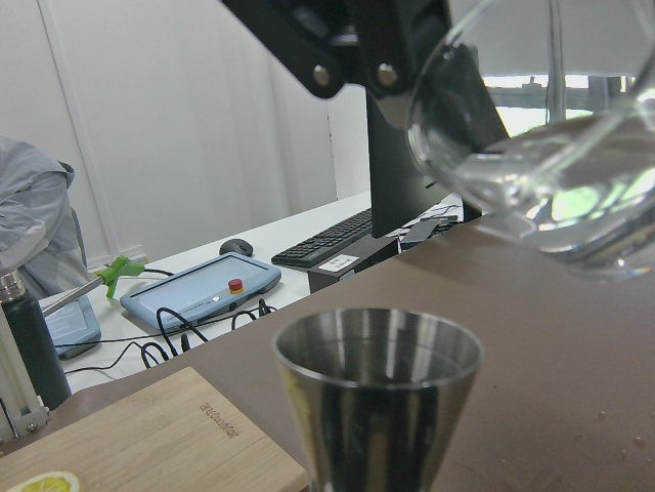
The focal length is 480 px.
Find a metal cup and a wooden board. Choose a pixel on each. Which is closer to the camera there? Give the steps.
Metal cup: at (394, 392), depth: about 8.9 cm
Wooden board: at (174, 436), depth: about 47.5 cm
Comparison: 8.9 < 47.5
Answer: metal cup
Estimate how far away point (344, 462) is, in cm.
10.0
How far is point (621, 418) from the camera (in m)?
0.45
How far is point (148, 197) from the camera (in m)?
2.52
